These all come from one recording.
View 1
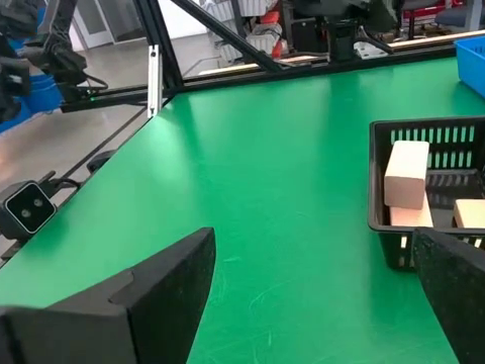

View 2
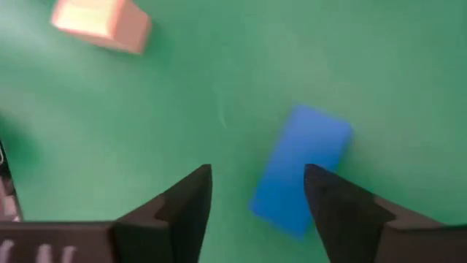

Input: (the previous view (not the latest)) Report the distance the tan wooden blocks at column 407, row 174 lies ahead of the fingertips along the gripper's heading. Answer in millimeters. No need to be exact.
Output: 127 mm.
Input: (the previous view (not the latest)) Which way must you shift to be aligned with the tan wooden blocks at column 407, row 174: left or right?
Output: Right.
